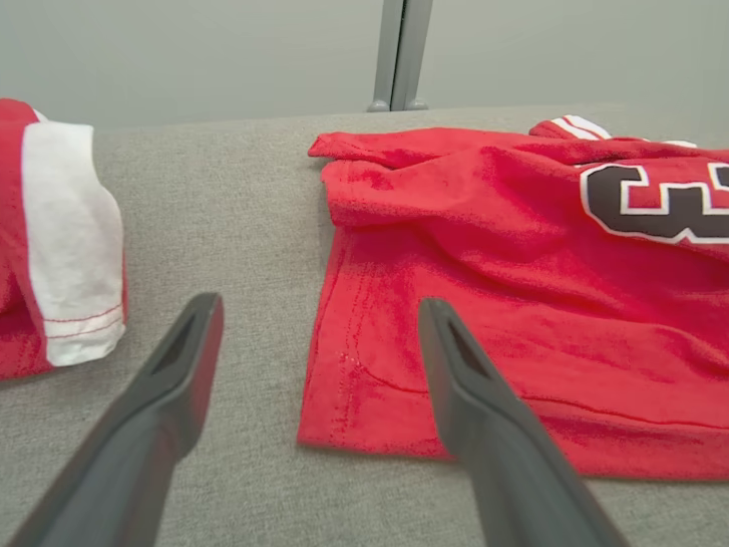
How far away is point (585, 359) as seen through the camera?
0.738 feet

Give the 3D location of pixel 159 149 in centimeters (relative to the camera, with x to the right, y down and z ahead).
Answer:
(-15.4, -9.5, 35.8)

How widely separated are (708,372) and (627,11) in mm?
825

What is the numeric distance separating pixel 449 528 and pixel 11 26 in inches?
29.79

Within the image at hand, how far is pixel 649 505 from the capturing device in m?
0.191

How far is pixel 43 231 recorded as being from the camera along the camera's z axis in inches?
6.26

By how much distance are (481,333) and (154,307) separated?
151 mm

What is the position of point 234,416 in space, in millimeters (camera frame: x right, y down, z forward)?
(-52, 57, 190)

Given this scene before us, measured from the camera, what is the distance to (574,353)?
0.742ft

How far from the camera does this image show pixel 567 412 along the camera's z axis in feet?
0.647

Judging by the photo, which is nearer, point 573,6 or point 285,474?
point 285,474

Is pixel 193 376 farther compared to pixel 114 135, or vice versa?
pixel 114 135

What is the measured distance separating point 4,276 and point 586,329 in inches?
9.65

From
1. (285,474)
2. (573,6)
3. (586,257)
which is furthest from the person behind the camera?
(573,6)

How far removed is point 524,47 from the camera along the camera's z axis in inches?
32.96

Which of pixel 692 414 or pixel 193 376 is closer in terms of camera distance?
pixel 193 376

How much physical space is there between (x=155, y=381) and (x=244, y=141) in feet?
1.071

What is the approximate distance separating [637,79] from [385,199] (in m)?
0.908

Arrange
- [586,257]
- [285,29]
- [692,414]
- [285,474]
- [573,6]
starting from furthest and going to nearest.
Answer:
[573,6] > [285,29] > [586,257] > [692,414] > [285,474]

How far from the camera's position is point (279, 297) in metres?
0.239

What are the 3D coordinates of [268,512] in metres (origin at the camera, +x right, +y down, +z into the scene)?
(-0.034, 0.084, 0.167)

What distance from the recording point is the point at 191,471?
0.564 ft

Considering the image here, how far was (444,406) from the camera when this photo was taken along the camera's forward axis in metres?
0.089
